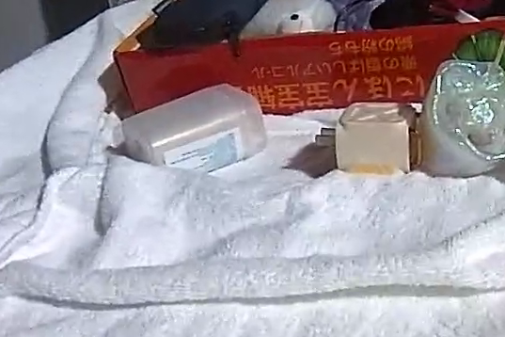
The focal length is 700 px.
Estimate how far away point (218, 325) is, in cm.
30.7
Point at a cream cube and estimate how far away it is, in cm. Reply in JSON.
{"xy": [373, 140], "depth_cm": 39.4}
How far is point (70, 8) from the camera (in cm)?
103.8
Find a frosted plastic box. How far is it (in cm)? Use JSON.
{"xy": [195, 126], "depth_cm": 45.1}
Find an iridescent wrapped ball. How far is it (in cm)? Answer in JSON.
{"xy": [472, 117], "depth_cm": 36.7}
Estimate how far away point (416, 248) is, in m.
0.331
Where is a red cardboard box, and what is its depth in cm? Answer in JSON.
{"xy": [336, 65], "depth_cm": 47.7}
